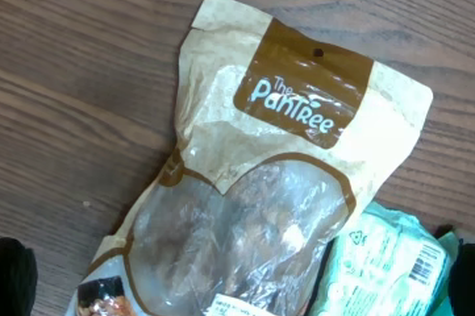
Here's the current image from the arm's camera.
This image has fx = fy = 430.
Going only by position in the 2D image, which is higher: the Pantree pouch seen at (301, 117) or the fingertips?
The Pantree pouch seen at (301, 117)
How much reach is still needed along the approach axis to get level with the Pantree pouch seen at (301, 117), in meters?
About 0.154 m
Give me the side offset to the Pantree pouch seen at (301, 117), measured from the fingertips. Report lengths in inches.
Right: 1.5 in
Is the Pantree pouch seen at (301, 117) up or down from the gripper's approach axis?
Down
